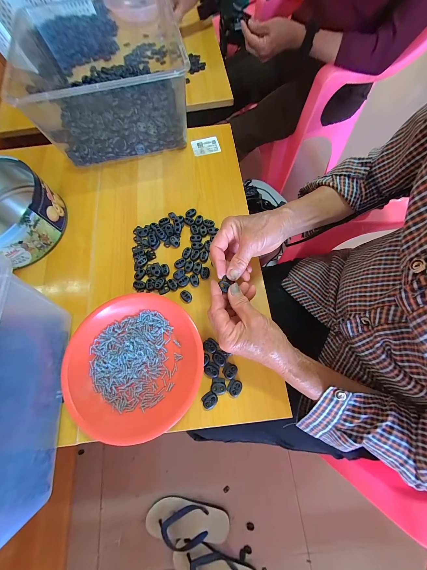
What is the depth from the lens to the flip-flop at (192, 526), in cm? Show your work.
Opposite edges: (146, 515), (227, 537)
Physical span across the line of sight ~ 24.2 cm
Span in the image = sqrt((227 - 146)**2 + (537 - 515)**2) = 84 px
Focal length ~ 220 px
Distance = focal length * physical span / span in the image = 220 * 24.2 / 84 = 63.4 cm
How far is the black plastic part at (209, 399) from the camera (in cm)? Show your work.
Opposite edges: (216, 394), (203, 407)
Physical span across the line of sight ~ 2.6 cm
Span in the image = sqrt((216 - 203)**2 + (407 - 394)**2) = 18 px
Distance = focal length * physical span / span in the image = 220 * 2.6 / 18 = 31.8 cm
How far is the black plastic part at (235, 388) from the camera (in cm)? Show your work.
Opposite edges: (234, 378), (234, 397)
Physical span across the line of sight ~ 2.7 cm
Span in the image = 397 - 378 = 19 px
Distance = focal length * physical span / span in the image = 220 * 2.7 / 19 = 31.3 cm
